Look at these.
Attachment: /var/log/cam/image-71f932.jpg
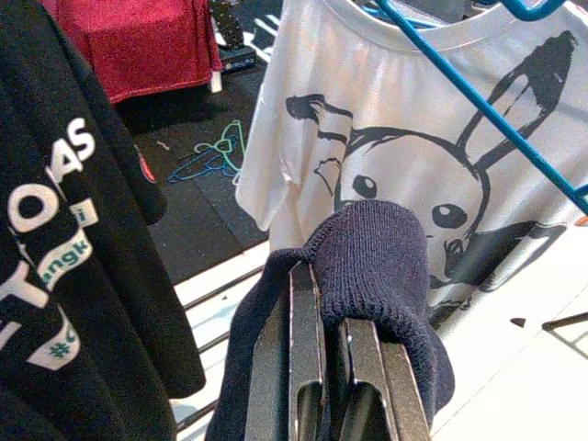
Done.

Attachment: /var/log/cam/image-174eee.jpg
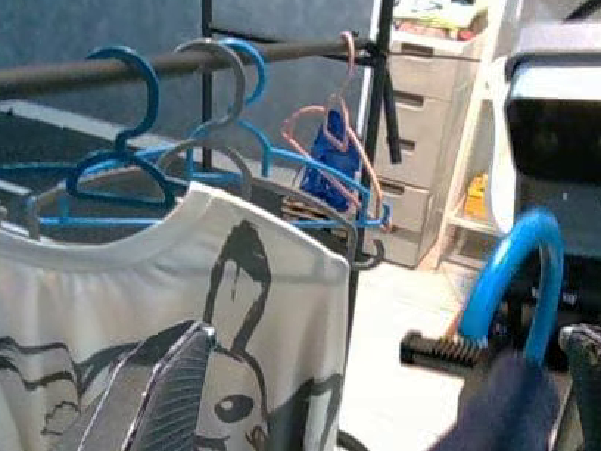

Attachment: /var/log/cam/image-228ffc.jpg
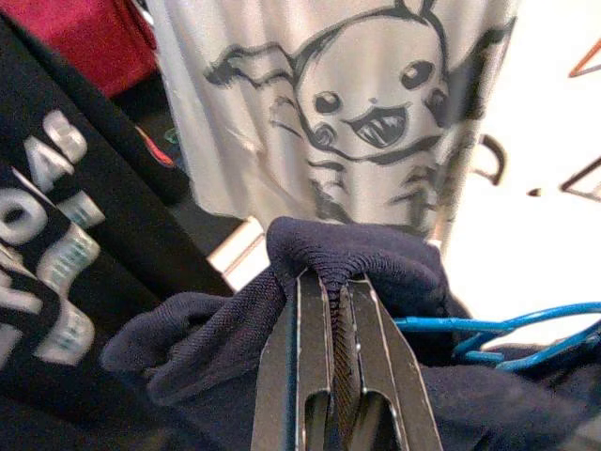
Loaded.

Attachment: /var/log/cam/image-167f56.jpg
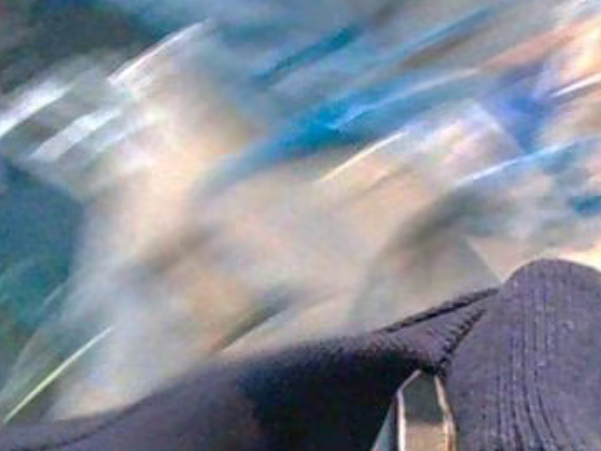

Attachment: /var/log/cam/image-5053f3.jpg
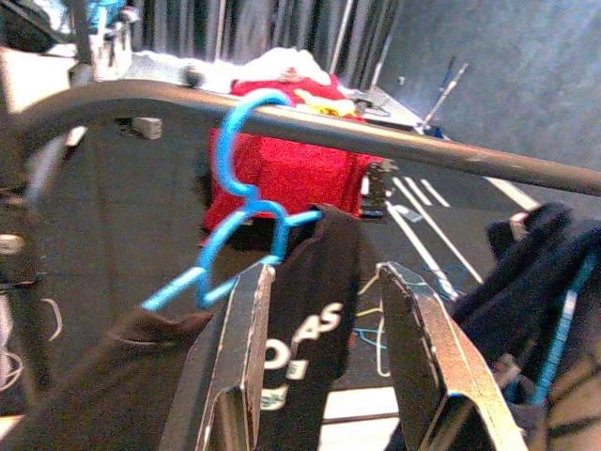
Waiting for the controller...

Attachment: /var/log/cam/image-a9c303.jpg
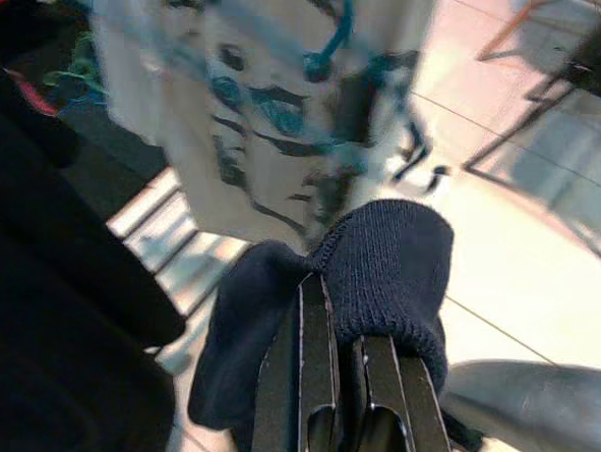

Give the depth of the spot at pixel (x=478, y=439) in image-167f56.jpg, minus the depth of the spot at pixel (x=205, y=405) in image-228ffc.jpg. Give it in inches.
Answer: -2.0in
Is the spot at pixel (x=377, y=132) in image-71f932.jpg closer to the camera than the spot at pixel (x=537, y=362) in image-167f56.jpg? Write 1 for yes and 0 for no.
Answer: 0
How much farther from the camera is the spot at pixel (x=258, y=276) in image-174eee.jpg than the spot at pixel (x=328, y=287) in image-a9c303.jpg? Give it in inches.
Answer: 14.4in
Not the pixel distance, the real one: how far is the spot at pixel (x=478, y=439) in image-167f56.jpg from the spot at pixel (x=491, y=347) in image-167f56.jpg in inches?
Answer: 0.7in
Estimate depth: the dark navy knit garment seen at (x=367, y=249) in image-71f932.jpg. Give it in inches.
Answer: 3.5in
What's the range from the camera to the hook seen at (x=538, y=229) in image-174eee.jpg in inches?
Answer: 4.8in
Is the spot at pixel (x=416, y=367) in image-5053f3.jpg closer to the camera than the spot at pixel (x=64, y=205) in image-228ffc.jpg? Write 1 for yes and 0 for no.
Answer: 1
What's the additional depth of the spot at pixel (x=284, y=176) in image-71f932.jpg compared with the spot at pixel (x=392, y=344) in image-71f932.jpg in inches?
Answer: 17.1in
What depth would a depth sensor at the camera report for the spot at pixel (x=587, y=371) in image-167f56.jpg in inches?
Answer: 3.1in
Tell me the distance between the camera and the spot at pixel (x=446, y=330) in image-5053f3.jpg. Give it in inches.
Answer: 3.0in
